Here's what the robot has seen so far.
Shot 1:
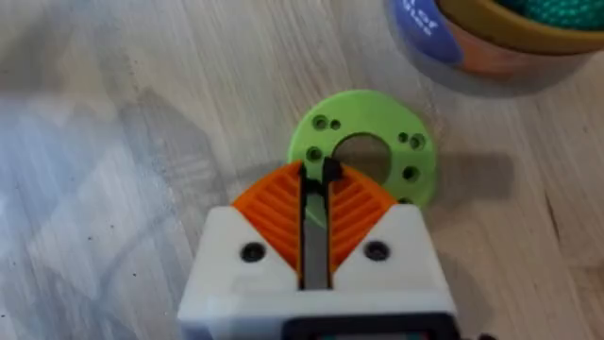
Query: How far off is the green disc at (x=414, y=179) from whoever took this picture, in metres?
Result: 0.210
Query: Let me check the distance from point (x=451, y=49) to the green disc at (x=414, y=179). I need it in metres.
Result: 0.077
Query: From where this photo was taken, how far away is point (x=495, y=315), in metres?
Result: 0.224
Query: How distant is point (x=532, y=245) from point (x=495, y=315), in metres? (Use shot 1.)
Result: 0.052
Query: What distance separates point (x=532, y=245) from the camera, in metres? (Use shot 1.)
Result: 0.224
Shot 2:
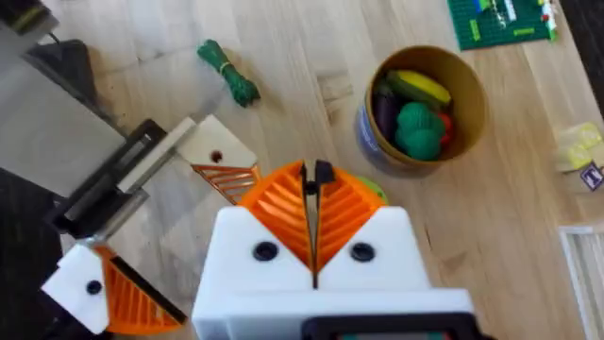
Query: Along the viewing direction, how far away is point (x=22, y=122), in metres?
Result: 0.195
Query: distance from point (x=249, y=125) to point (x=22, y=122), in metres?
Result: 0.285
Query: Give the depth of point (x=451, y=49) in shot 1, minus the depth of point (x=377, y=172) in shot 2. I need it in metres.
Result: -0.285
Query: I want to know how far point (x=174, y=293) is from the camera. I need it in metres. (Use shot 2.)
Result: 0.418
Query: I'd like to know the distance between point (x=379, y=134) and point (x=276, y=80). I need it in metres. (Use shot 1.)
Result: 0.077
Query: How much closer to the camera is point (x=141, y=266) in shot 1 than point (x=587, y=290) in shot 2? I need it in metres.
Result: 0.241
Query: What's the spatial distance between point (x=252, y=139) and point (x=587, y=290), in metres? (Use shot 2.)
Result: 0.502
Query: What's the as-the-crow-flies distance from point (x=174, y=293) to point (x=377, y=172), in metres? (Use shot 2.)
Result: 0.303
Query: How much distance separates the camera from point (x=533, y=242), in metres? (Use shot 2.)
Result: 0.487
